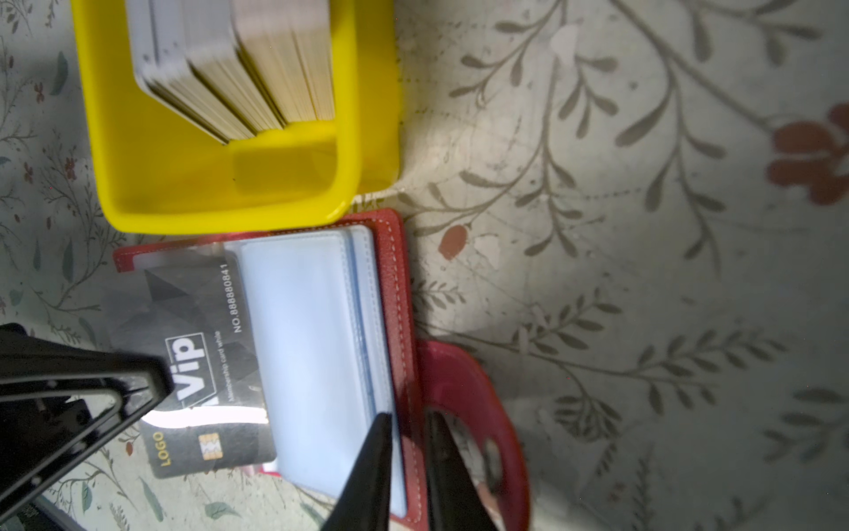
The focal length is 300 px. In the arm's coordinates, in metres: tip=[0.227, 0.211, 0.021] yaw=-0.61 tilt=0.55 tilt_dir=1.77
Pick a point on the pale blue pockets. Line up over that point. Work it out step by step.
Pale blue pockets: pixel (313, 344)
Going straight down, the gripper lands at: (410, 424)
Offset right in the image ~ -0.035 m
Offset up in the image ~ 0.022 m
Image right, in the arm's axes = (cos(yaw), sin(yaw)) = (cos(-0.61), sin(-0.61)) = (0.820, -0.573)
Image up, in the arm's axes = (-sin(yaw), cos(yaw)) = (0.573, 0.820)
Move = offset right * image right + offset up * image up = -0.035 * (0.820, -0.573) + 0.022 * (0.573, 0.820) = (-0.016, 0.038) m
New position = tip + move = (0.227, 0.211) + (-0.016, 0.038) = (0.211, 0.249) m
Distance to move = sqrt((-0.016)**2 + 0.038**2) = 0.041 m
Lined up already (within 0.02 m)? 0.041 >= 0.02, so no
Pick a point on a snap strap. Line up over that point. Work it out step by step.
Snap strap: pixel (473, 390)
Going straight down, the gripper lands at: (410, 424)
Offset right in the image ~ 0.020 m
Offset up in the image ~ 0.014 m
Image right, in the arm's axes = (cos(yaw), sin(yaw)) = (cos(-0.61), sin(-0.61)) = (0.820, -0.573)
Image up, in the arm's axes = (-sin(yaw), cos(yaw)) = (0.573, 0.820)
Move = offset right * image right + offset up * image up = 0.020 * (0.820, -0.573) + 0.014 * (0.573, 0.820) = (0.024, 0.000) m
New position = tip + move = (0.227, 0.211) + (0.024, 0.000) = (0.251, 0.211) m
Distance to move = sqrt(0.024**2 + 0.000**2) = 0.024 m
Lined up already (within 0.02 m)? 0.024 >= 0.02, so no
